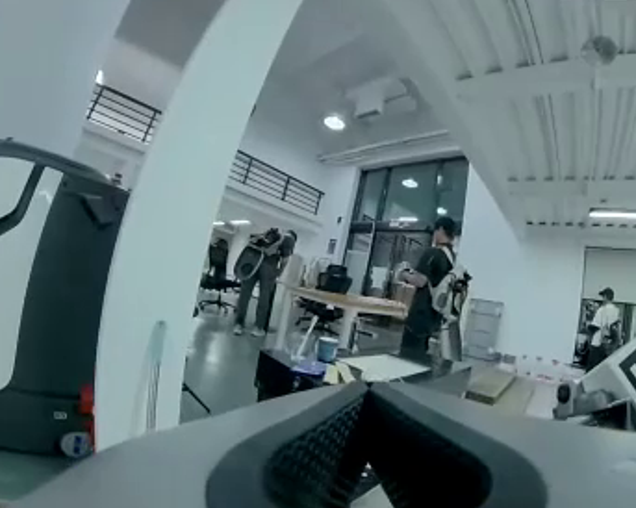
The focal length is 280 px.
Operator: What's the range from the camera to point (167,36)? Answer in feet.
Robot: The depth of point (167,36) is 14.6 ft.
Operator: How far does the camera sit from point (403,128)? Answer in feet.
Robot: From the viewpoint of this photo, point (403,128) is 20.1 ft away.
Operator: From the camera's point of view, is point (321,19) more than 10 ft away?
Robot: Yep
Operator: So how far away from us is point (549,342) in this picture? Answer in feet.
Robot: From the lens, point (549,342) is about 11.9 ft away.
